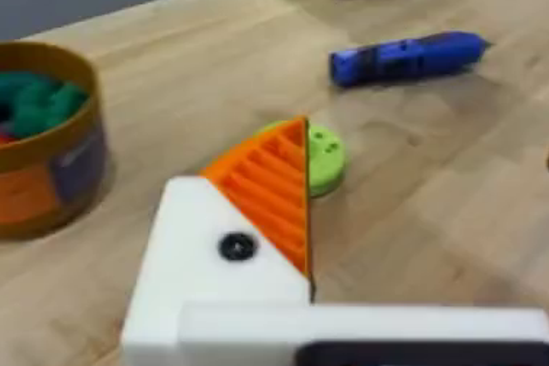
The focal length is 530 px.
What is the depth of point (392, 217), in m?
0.450
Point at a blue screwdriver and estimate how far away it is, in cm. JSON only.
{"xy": [408, 58], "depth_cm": 59.8}
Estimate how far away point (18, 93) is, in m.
0.413
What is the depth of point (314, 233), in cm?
42.7
